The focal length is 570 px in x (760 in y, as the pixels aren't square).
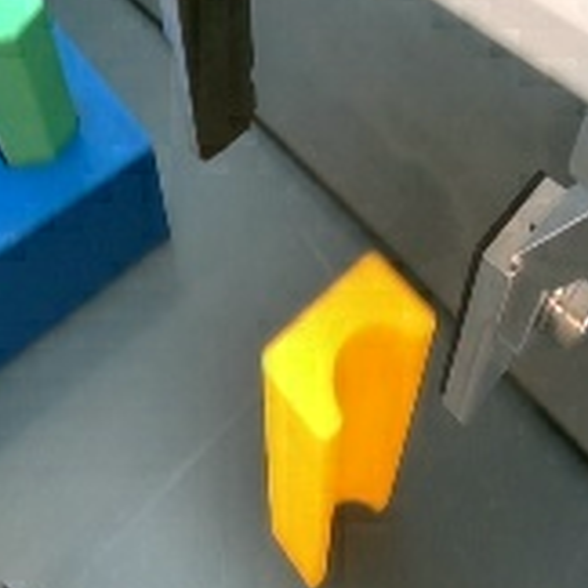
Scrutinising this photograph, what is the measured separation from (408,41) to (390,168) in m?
0.050

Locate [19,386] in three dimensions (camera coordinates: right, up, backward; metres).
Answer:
(-0.135, -0.034, -0.278)

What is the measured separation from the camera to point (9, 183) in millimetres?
274

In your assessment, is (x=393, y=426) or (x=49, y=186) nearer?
(x=393, y=426)

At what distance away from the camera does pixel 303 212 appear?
1.100ft

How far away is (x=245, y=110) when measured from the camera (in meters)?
0.160

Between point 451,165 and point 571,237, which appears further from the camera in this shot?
point 451,165

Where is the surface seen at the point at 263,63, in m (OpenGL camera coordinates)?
(-0.019, 0.107, -0.362)

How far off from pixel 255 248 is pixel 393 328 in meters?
0.160

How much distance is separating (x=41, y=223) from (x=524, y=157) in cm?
22.7

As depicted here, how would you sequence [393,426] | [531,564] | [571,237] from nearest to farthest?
[571,237] < [393,426] < [531,564]

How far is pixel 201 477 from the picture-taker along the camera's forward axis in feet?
0.837

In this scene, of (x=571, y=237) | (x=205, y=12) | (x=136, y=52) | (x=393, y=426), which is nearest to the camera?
(x=571, y=237)

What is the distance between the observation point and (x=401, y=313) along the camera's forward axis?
0.569 feet

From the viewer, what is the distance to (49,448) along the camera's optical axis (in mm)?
262

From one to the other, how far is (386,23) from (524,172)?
9.9 cm

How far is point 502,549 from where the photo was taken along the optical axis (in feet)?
0.783

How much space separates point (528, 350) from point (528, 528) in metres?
0.063

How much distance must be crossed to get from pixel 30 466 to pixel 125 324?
0.228 ft

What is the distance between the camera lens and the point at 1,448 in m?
0.262

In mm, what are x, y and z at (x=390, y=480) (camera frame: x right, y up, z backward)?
(40, -58, -232)

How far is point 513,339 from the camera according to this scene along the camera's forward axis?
117 mm

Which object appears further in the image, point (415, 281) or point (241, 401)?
point (415, 281)
